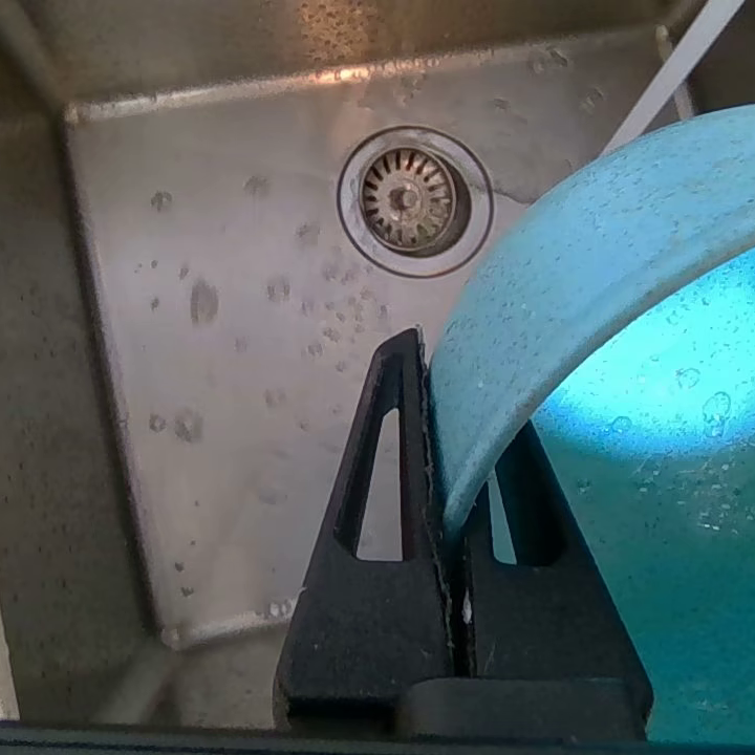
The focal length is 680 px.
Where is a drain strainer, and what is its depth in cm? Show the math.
Position in the image: (413, 195)
Edge pixels: (339, 201), (490, 201)
Span in the image = 490 − 339 = 151 px
Physical span ≈ 11.5 cm
Depth = focal length × physical span / span in the image = 680 × 11.5 / 151 = 51.8 cm
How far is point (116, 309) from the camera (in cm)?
47.8
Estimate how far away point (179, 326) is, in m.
0.481
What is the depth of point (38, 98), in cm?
45.0
